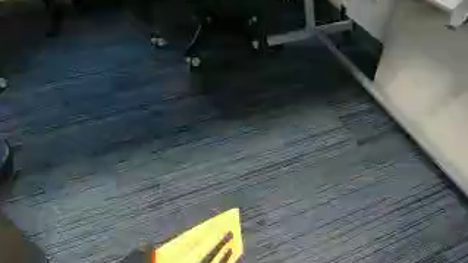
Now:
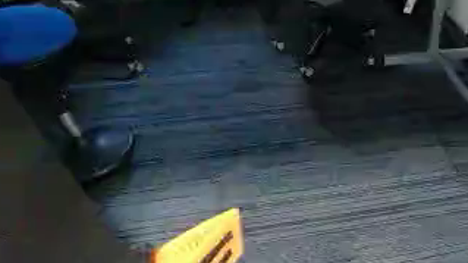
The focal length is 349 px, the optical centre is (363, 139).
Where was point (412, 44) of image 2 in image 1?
[289, 23]
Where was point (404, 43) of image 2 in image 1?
[281, 22]
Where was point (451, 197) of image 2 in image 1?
[340, 142]
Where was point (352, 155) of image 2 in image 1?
[248, 125]
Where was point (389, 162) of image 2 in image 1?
[283, 125]
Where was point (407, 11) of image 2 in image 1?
out of view
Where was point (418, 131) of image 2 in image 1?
[307, 96]
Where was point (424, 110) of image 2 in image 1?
[310, 79]
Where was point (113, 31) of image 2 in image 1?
out of view
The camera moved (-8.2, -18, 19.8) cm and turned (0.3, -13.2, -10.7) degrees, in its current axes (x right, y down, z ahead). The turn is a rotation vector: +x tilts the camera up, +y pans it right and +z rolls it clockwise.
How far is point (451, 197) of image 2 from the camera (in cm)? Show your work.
In image 1: (340, 142)
Lens distortion: small
Without the rotation = (340, 142) rotated by (-0.3, 13.2, 10.7) degrees = (420, 147)
Parallax in y = 147 - 197 = -50 px
Pixels from centre = 147 - 139 = 8 px
Depth = (focal length * move down - pixels from centre * move ahead) / parallax = (349 * (-18) - 8 * 19.8) / (-50) = (-6282 - 158.4) / (-50) = -6440.4 / (-50) = 128.8 cm
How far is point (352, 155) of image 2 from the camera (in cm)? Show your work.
In image 1: (248, 125)
Lens distortion: small
Without the rotation = (248, 125) rotated by (-0.3, 13.2, 10.7) degrees = (336, 115)
Parallax in y = 115 - 155 = -40 px
Pixels from centre = 115 - 139 = -24 px
Depth = (focal length * move down - pixels from centre * move ahead) / parallax = (349 * (-18) - (-24) * 19.8) / (-40) = (-6282 - (-475.2)) / (-40) = -5806.8 / (-40) = 145.2 cm
